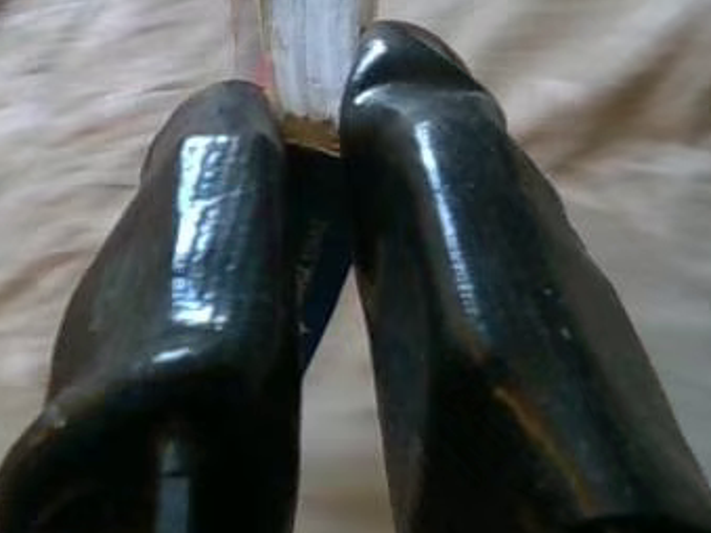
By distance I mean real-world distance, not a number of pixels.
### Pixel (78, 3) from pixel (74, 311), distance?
About 0.763 metres.

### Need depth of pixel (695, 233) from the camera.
About 0.323 metres.

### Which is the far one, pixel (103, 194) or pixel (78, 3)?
Pixel (78, 3).

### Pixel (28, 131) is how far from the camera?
About 0.658 metres.

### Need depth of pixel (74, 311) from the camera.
About 0.069 metres.

